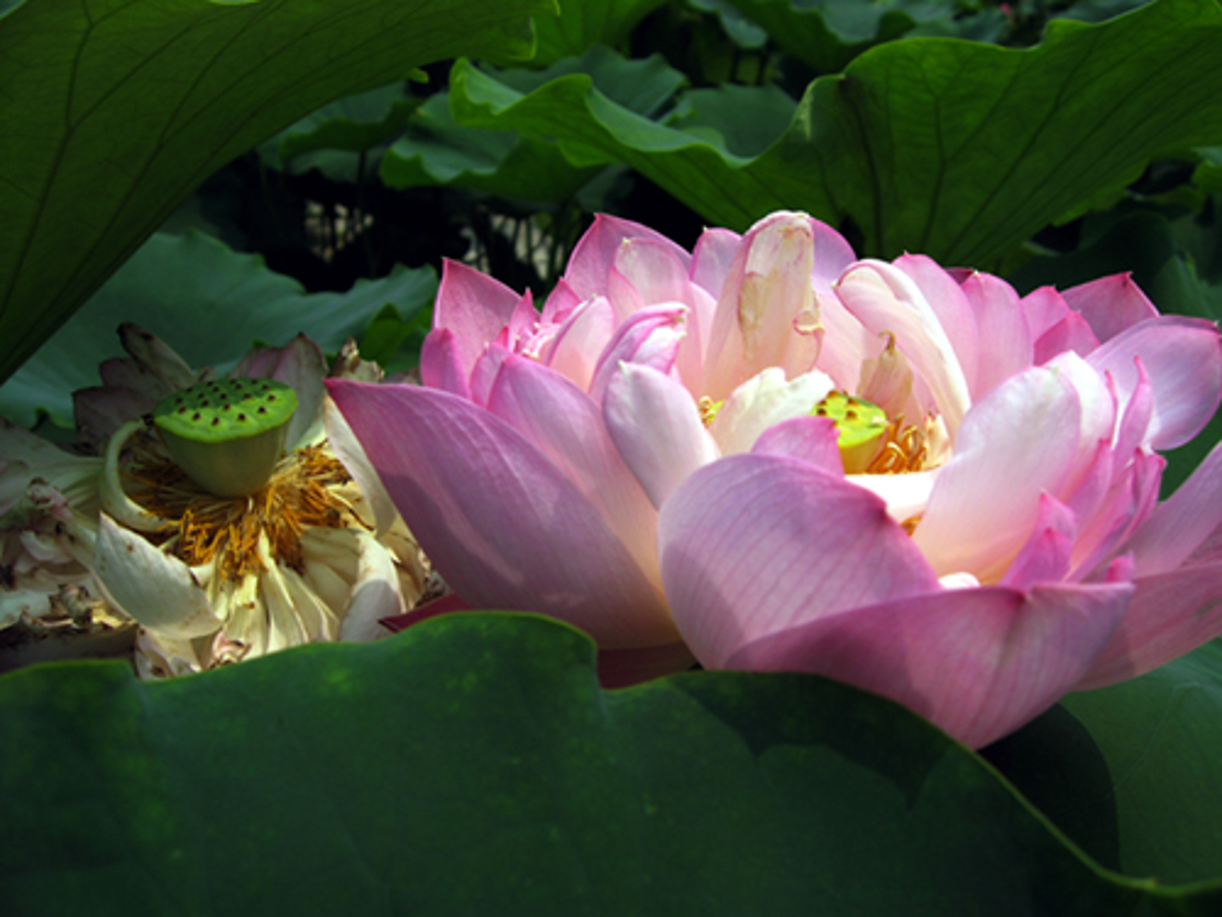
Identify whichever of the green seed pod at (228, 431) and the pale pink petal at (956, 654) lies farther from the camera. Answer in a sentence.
For the green seed pod at (228, 431) versus the pale pink petal at (956, 654), the deeper object is the green seed pod.
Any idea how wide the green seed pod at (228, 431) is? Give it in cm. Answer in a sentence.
The real-world width of the green seed pod at (228, 431) is close to 4cm.
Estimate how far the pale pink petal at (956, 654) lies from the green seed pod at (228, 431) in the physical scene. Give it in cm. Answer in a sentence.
The vector from the green seed pod at (228, 431) to the pale pink petal at (956, 654) has a length of 21cm.
